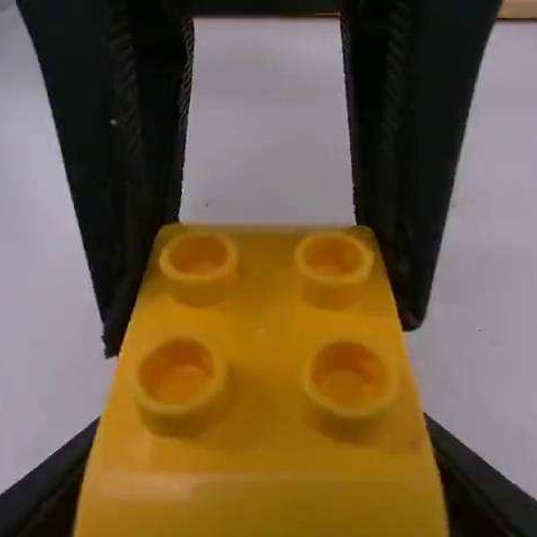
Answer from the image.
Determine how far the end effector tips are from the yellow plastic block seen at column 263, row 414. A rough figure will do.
Looks like 5 centimetres.
